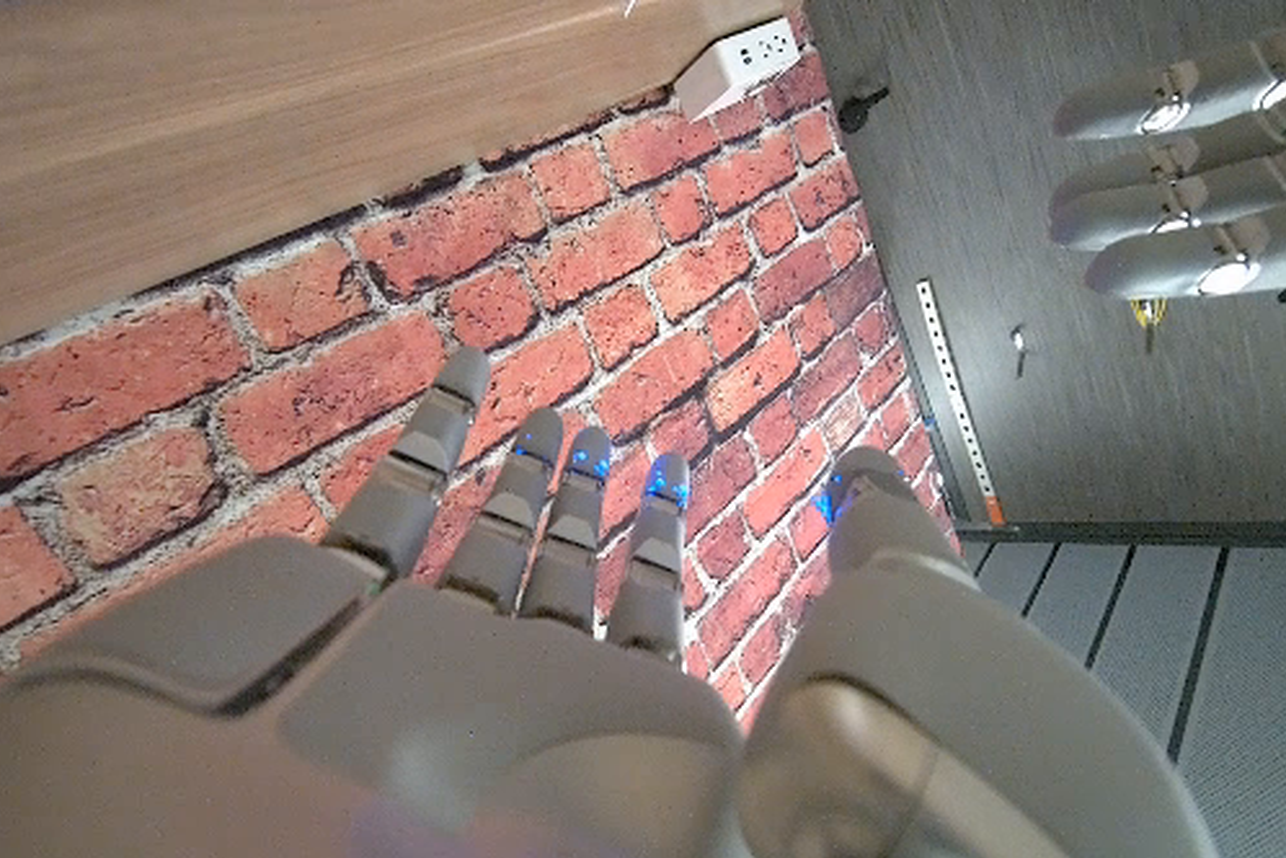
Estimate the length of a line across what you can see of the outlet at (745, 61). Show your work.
True size ≈ 15.1 cm
Edges: (676, 96), (794, 37)
Size in pixels = sqrt((794 - 676)^2 + (96 - 37)^2) = 132 px
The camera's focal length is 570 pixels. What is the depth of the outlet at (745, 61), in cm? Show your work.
Distance = focal length * true size / size in pixels = 570 * 15.1 / 132 = 65.2 cm
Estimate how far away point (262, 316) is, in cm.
42.4
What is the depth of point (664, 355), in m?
0.642
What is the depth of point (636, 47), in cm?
49.4
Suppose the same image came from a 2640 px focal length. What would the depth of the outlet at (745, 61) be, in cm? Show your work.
Distance = focal length * true size / size in pixels = 2640 * 15.1 / 132 = 302.0 cm
